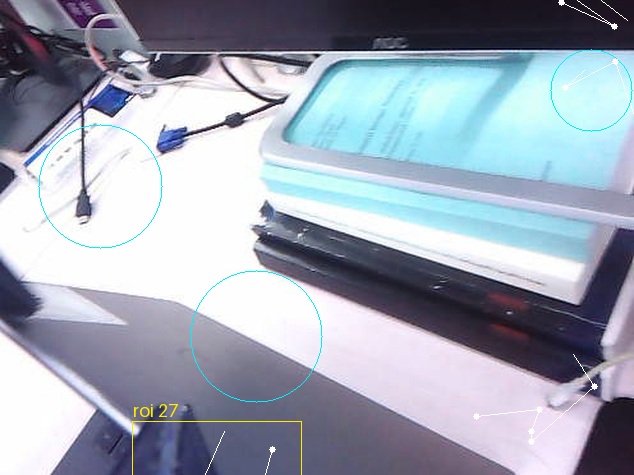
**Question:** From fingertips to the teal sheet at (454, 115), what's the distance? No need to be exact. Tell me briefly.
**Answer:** approx 39 cm

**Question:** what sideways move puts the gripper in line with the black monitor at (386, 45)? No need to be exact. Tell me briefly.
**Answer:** Close to 10 cm right.

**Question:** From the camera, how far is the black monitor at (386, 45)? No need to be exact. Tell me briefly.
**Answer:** Depth: 37 cm.

